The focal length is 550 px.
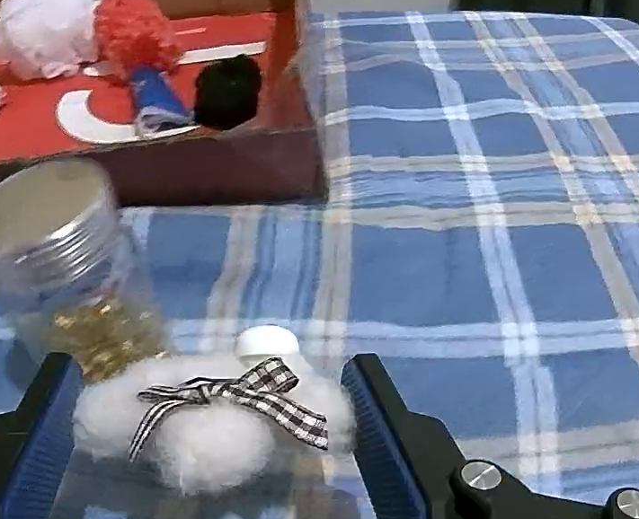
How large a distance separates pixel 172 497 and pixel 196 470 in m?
0.06

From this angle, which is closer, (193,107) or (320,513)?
(320,513)

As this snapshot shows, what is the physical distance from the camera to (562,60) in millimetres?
332

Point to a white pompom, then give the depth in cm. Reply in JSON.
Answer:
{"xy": [213, 432], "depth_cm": 10.1}

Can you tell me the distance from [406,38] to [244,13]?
0.14m

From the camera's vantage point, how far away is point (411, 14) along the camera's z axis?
40.6cm

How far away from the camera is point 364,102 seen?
0.991ft

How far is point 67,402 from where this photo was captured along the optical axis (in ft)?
0.33

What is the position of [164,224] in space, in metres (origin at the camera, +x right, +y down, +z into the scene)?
(-0.065, -0.015, 0.227)

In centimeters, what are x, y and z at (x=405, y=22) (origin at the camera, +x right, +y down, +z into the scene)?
(7.2, -17.8, 39.5)

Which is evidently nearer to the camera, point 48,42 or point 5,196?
point 5,196

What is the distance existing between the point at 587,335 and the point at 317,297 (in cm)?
9.9

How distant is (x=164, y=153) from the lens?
21.2cm

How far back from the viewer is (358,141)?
0.27 meters

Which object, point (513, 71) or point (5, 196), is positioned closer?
point (5, 196)

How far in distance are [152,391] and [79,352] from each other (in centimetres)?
4.8

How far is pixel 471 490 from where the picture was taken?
7.6cm

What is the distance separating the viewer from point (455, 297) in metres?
0.20
